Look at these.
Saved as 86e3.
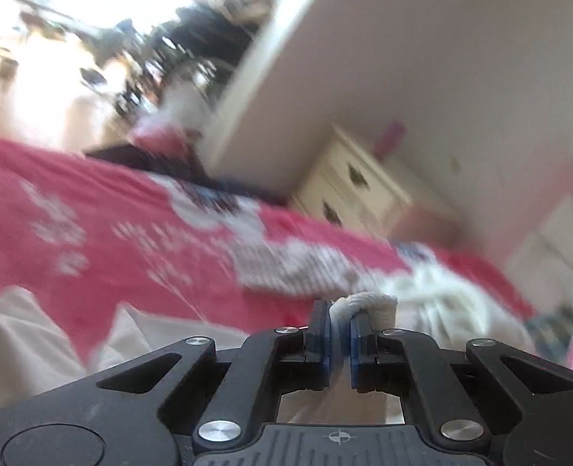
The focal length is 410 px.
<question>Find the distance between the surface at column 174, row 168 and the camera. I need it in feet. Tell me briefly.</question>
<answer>Approximately 5.3 feet.</answer>
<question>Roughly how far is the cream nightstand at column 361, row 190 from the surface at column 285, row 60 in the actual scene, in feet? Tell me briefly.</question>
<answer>roughly 2.0 feet</answer>
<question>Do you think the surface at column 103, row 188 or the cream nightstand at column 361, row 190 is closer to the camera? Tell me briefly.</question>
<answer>The surface at column 103, row 188.</answer>
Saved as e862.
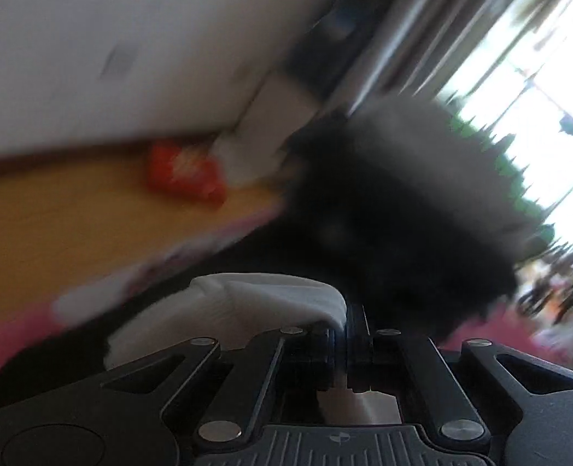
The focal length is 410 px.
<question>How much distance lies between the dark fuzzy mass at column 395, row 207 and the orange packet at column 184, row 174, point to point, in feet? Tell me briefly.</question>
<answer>Estimated: 3.0 feet.</answer>
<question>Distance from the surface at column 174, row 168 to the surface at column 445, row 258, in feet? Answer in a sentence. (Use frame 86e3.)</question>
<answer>That's roughly 3.6 feet.</answer>
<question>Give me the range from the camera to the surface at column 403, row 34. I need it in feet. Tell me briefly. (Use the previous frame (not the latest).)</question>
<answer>Depth: 5.2 feet.</answer>
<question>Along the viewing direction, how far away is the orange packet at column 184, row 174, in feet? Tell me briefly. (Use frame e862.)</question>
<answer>3.8 feet from the camera.</answer>
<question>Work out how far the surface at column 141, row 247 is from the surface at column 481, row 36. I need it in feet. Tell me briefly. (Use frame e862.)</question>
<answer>Roughly 5.1 feet in a straight line.</answer>
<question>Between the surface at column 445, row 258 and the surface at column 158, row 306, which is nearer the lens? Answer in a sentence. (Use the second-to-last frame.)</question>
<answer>The closer one is the surface at column 158, row 306.</answer>
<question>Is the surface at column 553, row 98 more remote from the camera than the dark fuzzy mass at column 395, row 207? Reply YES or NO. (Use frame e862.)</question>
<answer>YES</answer>
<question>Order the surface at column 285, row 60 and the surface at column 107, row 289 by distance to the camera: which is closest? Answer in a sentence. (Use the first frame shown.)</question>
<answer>The surface at column 107, row 289 is the nearer one.</answer>
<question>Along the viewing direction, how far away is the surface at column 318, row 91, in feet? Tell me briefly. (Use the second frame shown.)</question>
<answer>Roughly 4.4 feet.</answer>
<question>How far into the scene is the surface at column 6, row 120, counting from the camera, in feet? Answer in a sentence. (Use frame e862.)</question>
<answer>It's about 2.6 feet away.</answer>
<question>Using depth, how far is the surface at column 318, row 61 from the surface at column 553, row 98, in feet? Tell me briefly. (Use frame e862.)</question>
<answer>approx 7.2 feet</answer>
